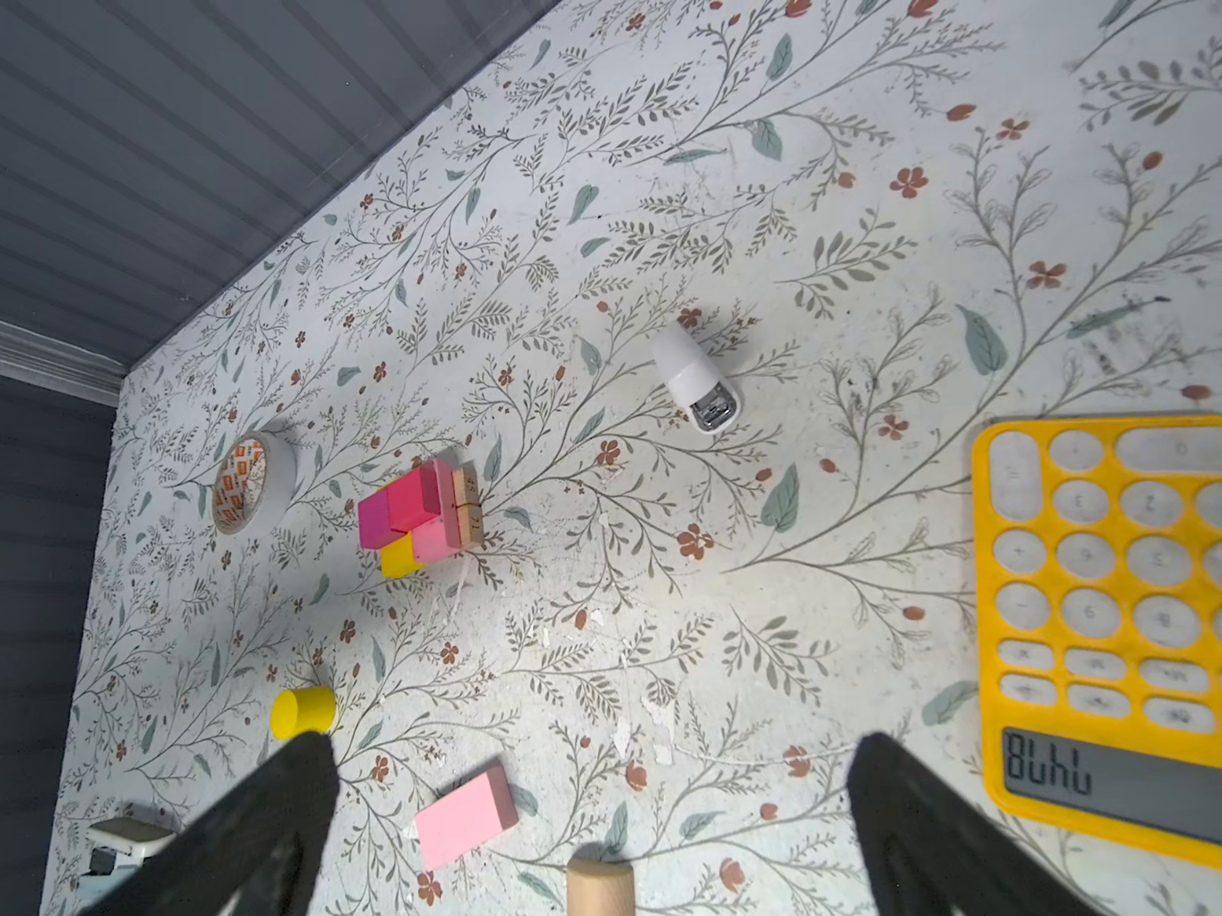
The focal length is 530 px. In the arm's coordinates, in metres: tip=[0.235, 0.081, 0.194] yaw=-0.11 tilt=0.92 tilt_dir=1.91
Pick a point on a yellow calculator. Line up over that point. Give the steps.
Yellow calculator: at (1148, 637)
Where the gripper would land: (785, 694)
Offset right in the picture ≈ 0.126 m
Offset up in the picture ≈ 0.021 m
Picture right, in the arm's axes = (cos(yaw), sin(yaw)) = (cos(-0.11), sin(-0.11)) = (0.994, -0.110)
Picture up, in the arm's axes = (-sin(yaw), cos(yaw)) = (0.110, 0.994)
Move = offset right * picture right + offset up * picture up = 0.126 * (0.994, -0.110) + 0.021 * (0.110, 0.994) = (0.128, 0.007) m
Target = tip + move = (0.235, 0.081) + (0.128, 0.007) = (0.363, 0.088) m
Distance to move = sqrt(0.128^2 + 0.007^2) = 0.128 m
Lined up to begin with (within 0.02 m)? 0.128 >= 0.02, so no
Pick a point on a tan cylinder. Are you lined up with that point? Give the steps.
Tan cylinder: at (599, 898)
Where the gripper would land: (785, 694)
Offset right in the picture ≈ -0.093 m
Offset up in the picture ≈ -0.086 m
Picture right, in the arm's axes = (cos(yaw), sin(yaw)) = (cos(-0.11), sin(-0.11)) = (0.994, -0.110)
Picture up, in the arm's axes = (-sin(yaw), cos(yaw)) = (0.110, 0.994)
Move = offset right * picture right + offset up * picture up = -0.093 * (0.994, -0.110) + (-0.086) * (0.110, 0.994) = (-0.102, -0.075) m
Target = tip + move = (0.235, 0.081) + (-0.102, -0.075) = (0.133, 0.006) m
Distance to move = sqrt((-0.102)^2 + (-0.075)^2) = 0.127 m
Lined up (within 0.02 m)? 0.127 >= 0.02, so no
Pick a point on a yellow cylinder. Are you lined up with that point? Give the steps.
Yellow cylinder: at (303, 712)
Where the gripper would land: (785, 694)
Offset right in the picture ≈ -0.319 m
Offset up in the picture ≈ -0.017 m
Picture right, in the arm's axes = (cos(yaw), sin(yaw)) = (cos(-0.11), sin(-0.11)) = (0.994, -0.110)
Picture up, in the arm's axes = (-sin(yaw), cos(yaw)) = (0.110, 0.994)
Move = offset right * picture right + offset up * picture up = -0.319 * (0.994, -0.110) + (-0.017) * (0.110, 0.994) = (-0.319, 0.018) m
Target = tip + move = (0.235, 0.081) + (-0.319, 0.018) = (-0.084, 0.099) m
Distance to move = sqrt((-0.319)^2 + 0.018^2) = 0.320 m
Lined up (within 0.02 m)? 0.320 >= 0.02, so no
